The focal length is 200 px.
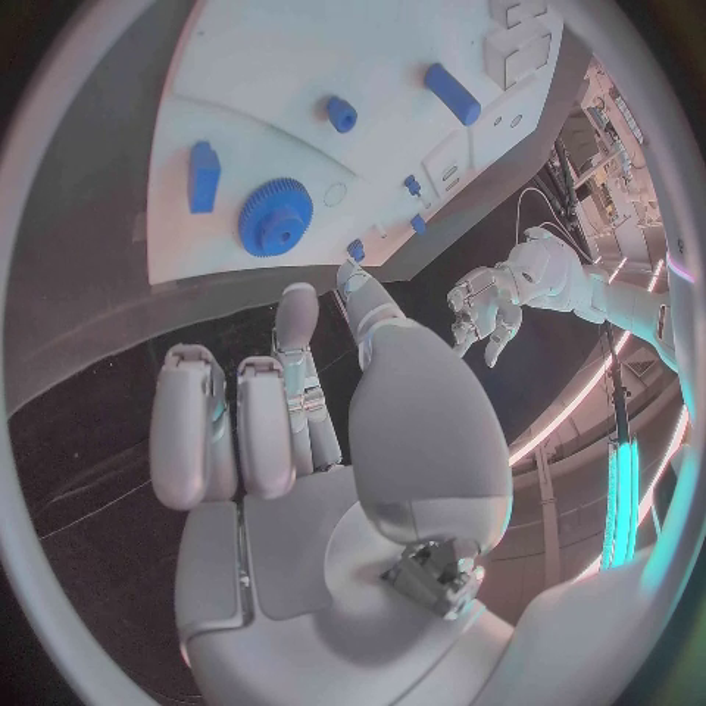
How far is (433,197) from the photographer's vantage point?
0.842ft

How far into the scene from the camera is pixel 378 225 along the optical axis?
246 mm

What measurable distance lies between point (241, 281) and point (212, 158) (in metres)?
0.134

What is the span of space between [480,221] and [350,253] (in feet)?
2.129

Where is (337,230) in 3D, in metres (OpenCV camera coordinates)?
(-0.011, -0.113, 0.211)

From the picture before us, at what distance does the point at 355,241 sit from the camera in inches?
9.98

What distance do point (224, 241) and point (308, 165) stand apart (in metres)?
0.078

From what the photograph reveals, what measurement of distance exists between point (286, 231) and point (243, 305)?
0.423ft

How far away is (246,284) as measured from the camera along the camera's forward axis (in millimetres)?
196

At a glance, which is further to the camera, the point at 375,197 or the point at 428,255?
the point at 428,255

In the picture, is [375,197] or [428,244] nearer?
[375,197]

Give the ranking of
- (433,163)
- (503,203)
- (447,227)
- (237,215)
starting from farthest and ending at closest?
(503,203) → (447,227) → (433,163) → (237,215)

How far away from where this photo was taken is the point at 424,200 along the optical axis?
0.800ft

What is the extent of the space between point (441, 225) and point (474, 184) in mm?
125

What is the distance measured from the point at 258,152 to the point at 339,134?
0.049 m

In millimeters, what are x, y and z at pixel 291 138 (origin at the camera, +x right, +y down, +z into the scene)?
(-33, -104, 91)

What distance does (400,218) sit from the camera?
0.269 metres

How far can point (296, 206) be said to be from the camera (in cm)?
12.6

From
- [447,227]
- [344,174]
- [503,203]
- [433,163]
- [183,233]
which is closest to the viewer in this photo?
[183,233]

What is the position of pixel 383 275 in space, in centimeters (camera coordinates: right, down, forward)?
(9.3, -16.0, 49.3)

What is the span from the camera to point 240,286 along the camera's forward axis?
0.191m

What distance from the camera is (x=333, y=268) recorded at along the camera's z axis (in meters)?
0.293

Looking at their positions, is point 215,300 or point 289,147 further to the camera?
point 215,300
